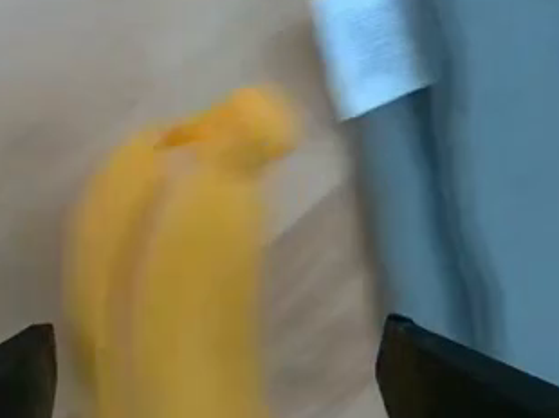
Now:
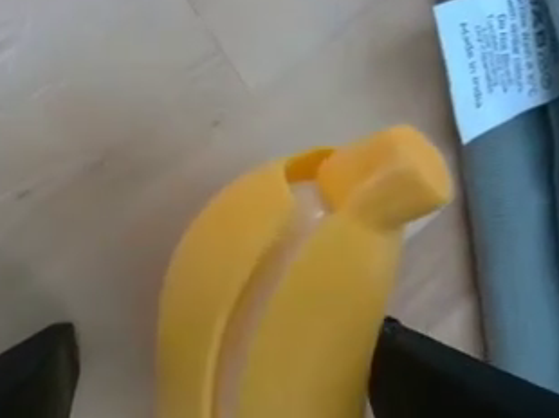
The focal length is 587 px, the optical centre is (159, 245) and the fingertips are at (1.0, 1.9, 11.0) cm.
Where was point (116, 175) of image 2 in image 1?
[37, 147]
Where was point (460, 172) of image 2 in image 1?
[352, 150]
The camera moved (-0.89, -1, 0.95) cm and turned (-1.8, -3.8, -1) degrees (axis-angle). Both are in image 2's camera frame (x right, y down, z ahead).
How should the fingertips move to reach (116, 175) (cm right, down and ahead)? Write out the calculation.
Same point in image 1: (37, 147)
Lens distortion: small
Without the rotation = (37, 147) rotated by (1.8, 3.8, 1) degrees = (78, 127)
Shift in y = 127 - 175 = -48 px
Pixels from centre = 127 - 245 = -118 px
Depth = (focal length × move down - pixels from centre × move ahead) / shift = (587 × (-1) - (-118) × 0.95) / (-48) = (-587 - (-112.1)) / (-48) = -474.9 / (-48) = 9.9 cm
Right of the camera = (x - centre x) × depth / focal length = (116 - 159) × 9.9 / 587 = -0.7 cm
Down from the camera = (y - centre y) × depth / focal length = (175 - 245) × 9.9 / 587 = -1.2 cm
Offset = (right, down, depth) - fingertips = (-0.7, -1.2, 9.9) - (1.0, 1.9, 11.0) = (-1.7, -3.1, -1.1) cm
Would the fingertips close on that exact spot? no
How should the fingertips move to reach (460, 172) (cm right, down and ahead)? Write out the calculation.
Same point in image 1: (352, 150)
Lens distortion: small
Without the rotation = (352, 150) rotated by (1.8, 3.8, 1) degrees = (399, 132)
Shift in x = 399 - 460 = -61 px
Pixels from centre = 399 - 159 = 240 px
Depth = (focal length × move right - pixels from centre × move ahead) / shift = (587 × (-0.89) - 240 × 0.95) / (-61) = (-522.43 - 228) / (-61) = -750.43 / (-61) = 12.3 cm
Right of the camera = (x - centre x) × depth / focal length = (460 - 159) × 12.3 / 587 = 6.3 cm
Down from the camera = (y - centre y) × depth / focal length = (172 - 245) × 12.3 / 587 = -1.5 cm
Offset = (right, down, depth) - fingertips = (6.3, -1.5, 12.3) - (1.0, 1.9, 11.0) = (5.3, -3.4, 1.3) cm
Would the fingertips close on that exact spot? no
